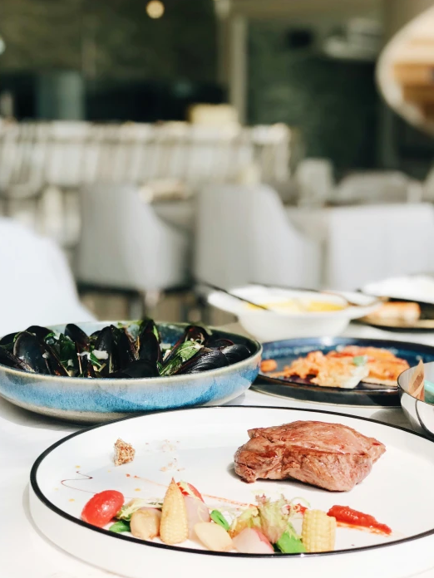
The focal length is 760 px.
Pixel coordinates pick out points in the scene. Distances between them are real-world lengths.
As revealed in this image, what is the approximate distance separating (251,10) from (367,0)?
1.52 m

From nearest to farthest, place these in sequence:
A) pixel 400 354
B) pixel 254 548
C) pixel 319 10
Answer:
pixel 254 548 → pixel 400 354 → pixel 319 10

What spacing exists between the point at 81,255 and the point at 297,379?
293cm

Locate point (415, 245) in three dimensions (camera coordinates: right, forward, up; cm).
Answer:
(89, 341, 20)

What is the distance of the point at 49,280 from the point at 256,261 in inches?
68.9

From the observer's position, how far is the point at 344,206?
363 cm

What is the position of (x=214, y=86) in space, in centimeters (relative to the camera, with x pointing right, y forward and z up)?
(-3, 925, 246)

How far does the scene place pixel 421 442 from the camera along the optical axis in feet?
1.92

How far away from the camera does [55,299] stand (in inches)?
61.4

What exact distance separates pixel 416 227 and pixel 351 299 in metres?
2.39

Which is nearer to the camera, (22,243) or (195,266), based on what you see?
(22,243)

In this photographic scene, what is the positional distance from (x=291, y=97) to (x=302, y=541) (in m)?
10.6

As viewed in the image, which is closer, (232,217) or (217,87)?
(232,217)

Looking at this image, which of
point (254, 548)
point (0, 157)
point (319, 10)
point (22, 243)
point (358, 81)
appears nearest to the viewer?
point (254, 548)

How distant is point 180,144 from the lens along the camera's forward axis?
648 cm

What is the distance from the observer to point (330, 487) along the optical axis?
0.53 m

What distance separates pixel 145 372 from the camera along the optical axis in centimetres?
65

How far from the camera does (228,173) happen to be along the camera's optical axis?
7019mm

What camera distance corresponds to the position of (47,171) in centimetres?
575

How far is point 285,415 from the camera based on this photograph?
652mm

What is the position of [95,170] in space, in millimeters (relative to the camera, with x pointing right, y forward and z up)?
(-975, 6078, 949)

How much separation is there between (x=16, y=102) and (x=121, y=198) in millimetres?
4112

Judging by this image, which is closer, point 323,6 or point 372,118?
point 323,6
